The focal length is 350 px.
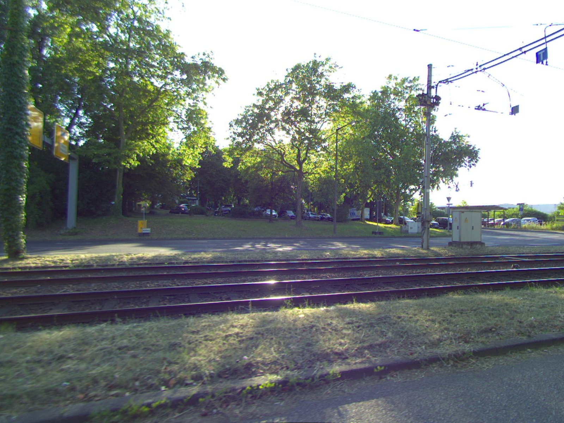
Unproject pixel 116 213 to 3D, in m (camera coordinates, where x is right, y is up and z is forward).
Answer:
(-14.07, -0.14, 30.44)

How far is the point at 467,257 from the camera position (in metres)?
13.4

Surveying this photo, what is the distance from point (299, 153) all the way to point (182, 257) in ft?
98.3

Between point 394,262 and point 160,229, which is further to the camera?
point 160,229

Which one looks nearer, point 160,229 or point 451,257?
point 451,257

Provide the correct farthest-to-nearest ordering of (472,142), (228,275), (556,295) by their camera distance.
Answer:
1. (472,142)
2. (228,275)
3. (556,295)

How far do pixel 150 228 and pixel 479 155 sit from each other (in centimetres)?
4054

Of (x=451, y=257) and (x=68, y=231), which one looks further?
(x=68, y=231)

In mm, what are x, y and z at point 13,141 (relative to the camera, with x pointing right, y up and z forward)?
(-7640, 1911, 10369)

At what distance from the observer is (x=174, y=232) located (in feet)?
94.2

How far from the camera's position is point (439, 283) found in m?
8.01

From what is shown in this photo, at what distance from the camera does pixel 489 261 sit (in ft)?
39.2

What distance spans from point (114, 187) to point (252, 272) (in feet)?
94.0

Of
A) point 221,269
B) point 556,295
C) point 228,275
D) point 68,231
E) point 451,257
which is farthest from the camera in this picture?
point 68,231

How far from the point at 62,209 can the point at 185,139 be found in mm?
10919

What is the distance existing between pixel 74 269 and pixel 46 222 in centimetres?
2267

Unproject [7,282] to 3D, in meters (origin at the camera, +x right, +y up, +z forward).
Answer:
(-5.79, -1.45, 7.69)

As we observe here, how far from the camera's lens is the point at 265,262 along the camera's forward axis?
10.9m

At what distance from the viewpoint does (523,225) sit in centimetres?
5028

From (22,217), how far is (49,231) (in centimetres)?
1862

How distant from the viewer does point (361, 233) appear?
32146 mm

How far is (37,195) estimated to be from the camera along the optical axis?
1053 inches

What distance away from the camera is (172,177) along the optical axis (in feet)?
130
